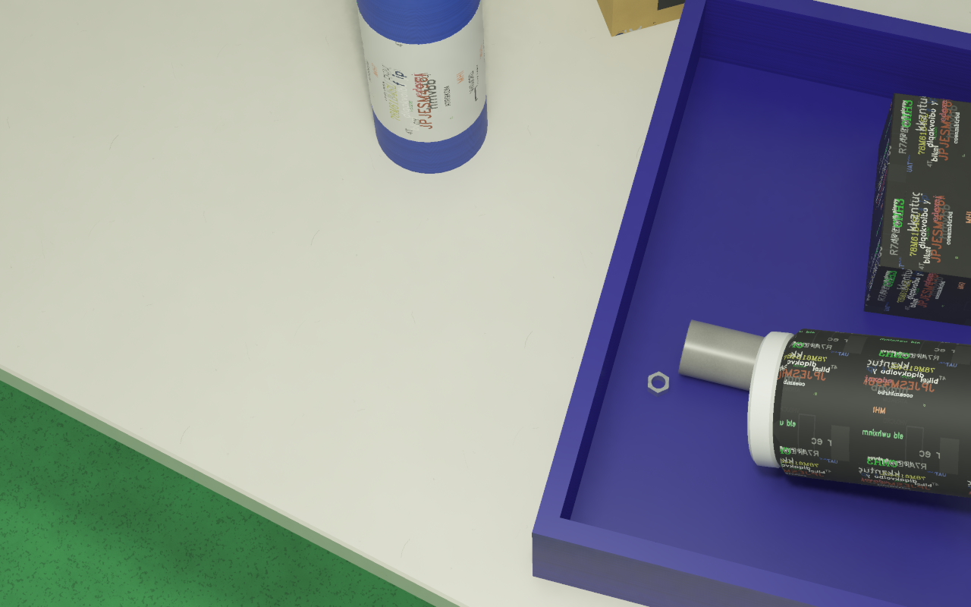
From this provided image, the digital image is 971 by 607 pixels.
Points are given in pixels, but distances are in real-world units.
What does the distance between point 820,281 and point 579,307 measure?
15.6 centimetres

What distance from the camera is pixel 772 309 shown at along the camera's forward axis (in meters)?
1.23

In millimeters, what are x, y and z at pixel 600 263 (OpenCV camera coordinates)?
(74, -26, 1251)

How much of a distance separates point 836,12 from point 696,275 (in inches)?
7.57

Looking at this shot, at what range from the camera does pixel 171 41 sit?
1.34 metres

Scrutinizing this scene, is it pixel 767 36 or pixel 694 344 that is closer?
pixel 694 344

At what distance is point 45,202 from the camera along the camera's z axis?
1283 mm

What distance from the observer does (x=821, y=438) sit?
108.6 centimetres

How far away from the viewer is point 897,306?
121.3 cm

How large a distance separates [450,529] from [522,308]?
15.6cm

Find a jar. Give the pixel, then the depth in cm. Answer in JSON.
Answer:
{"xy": [863, 410], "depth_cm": 107.5}

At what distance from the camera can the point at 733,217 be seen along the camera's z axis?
49.61 inches

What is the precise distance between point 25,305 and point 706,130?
0.46 metres

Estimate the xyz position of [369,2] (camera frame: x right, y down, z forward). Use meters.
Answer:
(-0.068, -0.177, 1.132)

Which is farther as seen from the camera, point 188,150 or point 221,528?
point 221,528

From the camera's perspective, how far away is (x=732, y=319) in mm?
1226

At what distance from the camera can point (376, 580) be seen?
1.94 meters

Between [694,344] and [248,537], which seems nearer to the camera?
[694,344]
